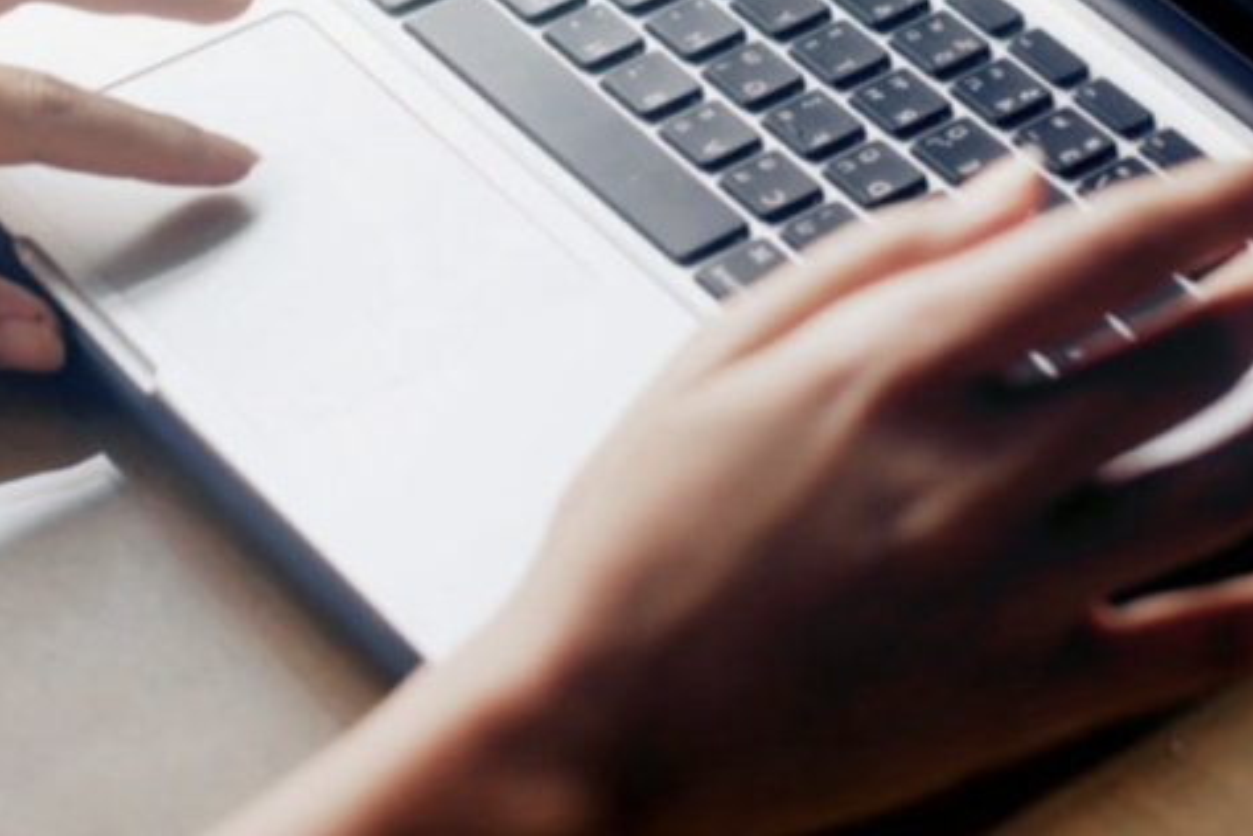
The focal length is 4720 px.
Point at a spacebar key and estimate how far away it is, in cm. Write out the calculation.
Location: (577, 128)
Endpoints: (432, 9), (722, 247)
Span in the image = √((722 − 432)² + (247 − 9)²) = 375 px
Actual span ≈ 7.6 cm
Depth = focal length × actual span ÷ span in the image = 4720 × 7.6 ÷ 375 = 95.7 cm
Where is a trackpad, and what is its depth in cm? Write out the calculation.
Location: (318, 236)
Endpoints: (96, 183), (551, 310)
Span in the image = √((551 − 96)² + (310 − 183)²) = 472 px
Actual span ≈ 9.3 cm
Depth = focal length × actual span ÷ span in the image = 4720 × 9.3 ÷ 472 = 93.0 cm
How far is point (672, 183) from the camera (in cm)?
94.0
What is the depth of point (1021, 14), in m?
0.984
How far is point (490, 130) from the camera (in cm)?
95.7
